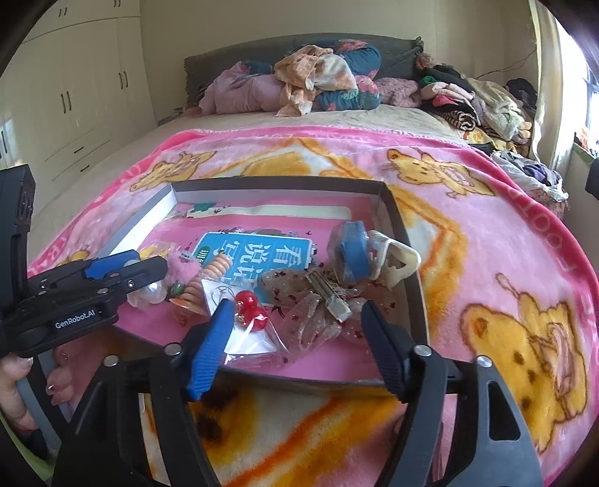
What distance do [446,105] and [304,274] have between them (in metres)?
1.529

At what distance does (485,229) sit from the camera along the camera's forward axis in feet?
0.752

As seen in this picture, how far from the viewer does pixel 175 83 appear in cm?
181.4

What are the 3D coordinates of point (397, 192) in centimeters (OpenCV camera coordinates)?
(14.6, -7.8, 30.7)

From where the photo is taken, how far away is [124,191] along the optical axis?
0.408m

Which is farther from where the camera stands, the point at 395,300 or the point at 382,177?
the point at 382,177

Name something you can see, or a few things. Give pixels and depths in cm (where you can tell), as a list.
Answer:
- sheer bow clip (318, 300): 14.6 cm
- pink bear blanket (505, 262)
- blue-lidded jar (350, 255): 14.7 cm

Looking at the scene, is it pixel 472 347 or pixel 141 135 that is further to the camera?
pixel 141 135

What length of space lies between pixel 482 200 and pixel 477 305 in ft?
0.762

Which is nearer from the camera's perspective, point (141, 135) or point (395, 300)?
point (395, 300)

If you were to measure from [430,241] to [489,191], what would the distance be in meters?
0.246

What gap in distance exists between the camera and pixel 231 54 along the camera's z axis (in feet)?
4.776

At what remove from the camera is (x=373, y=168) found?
38.3 centimetres

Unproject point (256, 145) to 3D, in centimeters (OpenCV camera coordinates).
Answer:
(-9.5, -23.1, 49.2)

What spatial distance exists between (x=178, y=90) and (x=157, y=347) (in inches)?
110.51

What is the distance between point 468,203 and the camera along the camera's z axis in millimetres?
279

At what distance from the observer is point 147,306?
17.6cm

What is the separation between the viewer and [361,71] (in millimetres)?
933
